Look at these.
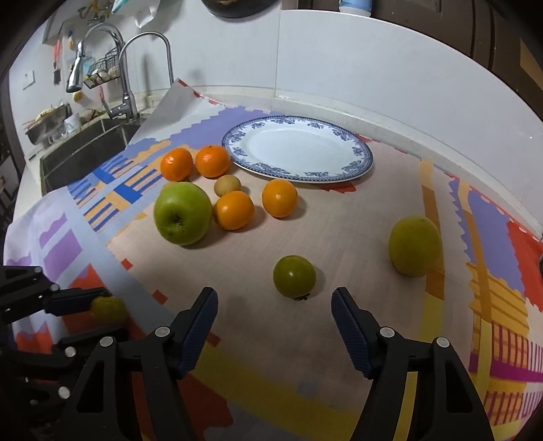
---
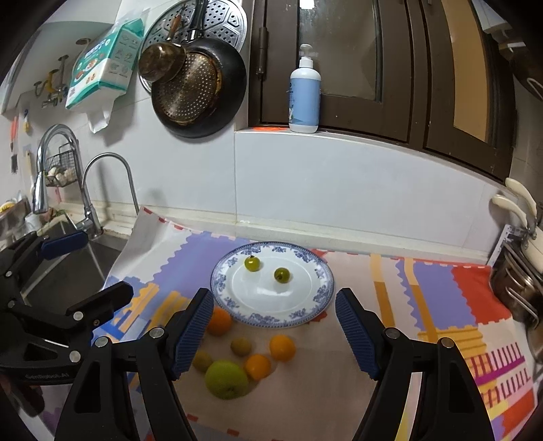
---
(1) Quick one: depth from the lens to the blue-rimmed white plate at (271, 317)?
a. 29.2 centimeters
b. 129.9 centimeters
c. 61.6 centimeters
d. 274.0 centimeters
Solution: a.
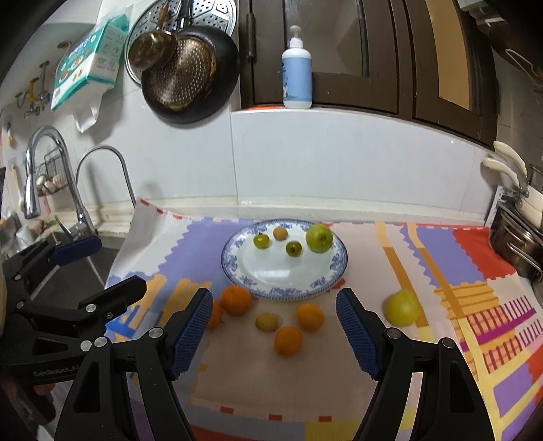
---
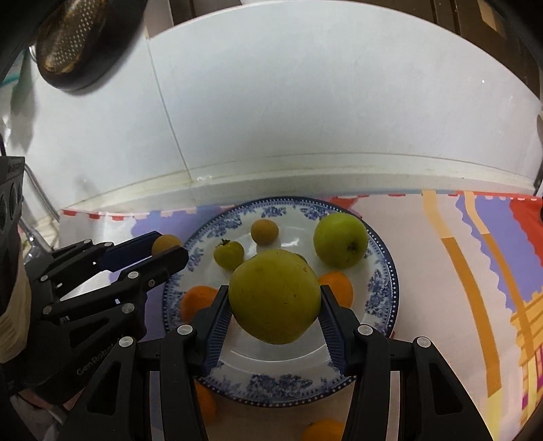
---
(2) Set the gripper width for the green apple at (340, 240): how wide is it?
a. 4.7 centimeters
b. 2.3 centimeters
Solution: a.
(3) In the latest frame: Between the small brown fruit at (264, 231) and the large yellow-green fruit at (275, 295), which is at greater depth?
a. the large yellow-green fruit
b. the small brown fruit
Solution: b.
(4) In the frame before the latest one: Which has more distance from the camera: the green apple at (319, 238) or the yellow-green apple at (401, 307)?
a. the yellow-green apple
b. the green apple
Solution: b.
